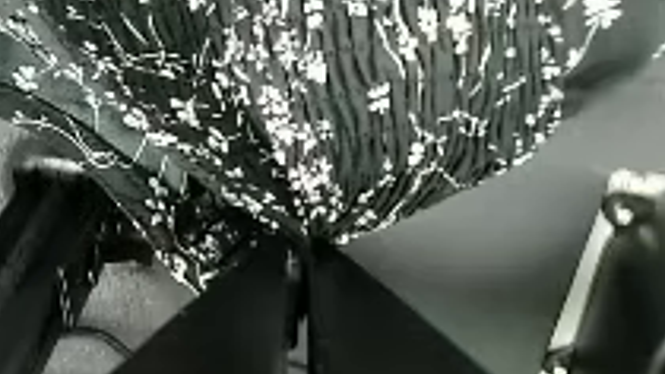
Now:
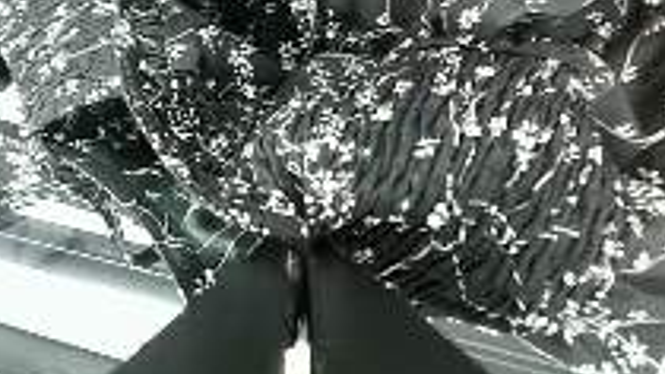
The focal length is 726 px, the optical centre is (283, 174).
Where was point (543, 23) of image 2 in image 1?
out of view
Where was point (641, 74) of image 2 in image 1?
out of view
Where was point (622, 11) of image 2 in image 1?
out of view
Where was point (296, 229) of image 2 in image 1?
moved
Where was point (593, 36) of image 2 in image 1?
out of view
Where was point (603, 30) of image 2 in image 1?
out of view
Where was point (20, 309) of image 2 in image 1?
out of view
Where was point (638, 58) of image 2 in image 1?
out of view
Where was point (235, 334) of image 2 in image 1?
on the gripper
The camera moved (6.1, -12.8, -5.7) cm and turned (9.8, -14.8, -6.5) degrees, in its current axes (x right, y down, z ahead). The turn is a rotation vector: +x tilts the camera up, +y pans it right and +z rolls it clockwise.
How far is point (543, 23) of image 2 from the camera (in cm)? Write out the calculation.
Match in image 1: out of view, so can't triangulate
Estimated depth ≈ 24.7 cm
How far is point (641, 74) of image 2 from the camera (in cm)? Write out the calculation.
Match in image 1: out of view, so can't triangulate
Estimated depth ≈ 24.9 cm
